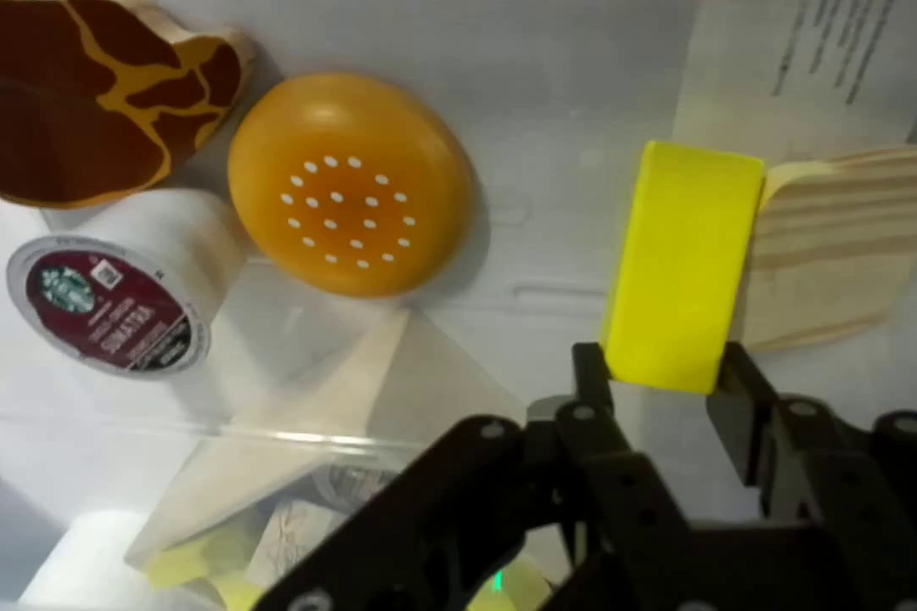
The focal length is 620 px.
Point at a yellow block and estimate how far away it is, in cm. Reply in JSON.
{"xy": [688, 262], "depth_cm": 15.2}
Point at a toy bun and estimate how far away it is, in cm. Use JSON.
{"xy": [352, 186], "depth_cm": 17.5}
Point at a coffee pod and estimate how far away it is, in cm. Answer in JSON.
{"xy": [109, 306], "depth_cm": 17.1}
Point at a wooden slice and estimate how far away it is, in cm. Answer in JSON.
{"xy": [847, 247], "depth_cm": 18.1}
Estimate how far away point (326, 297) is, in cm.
22.5
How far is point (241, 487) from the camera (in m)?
0.20
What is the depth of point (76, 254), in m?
0.16
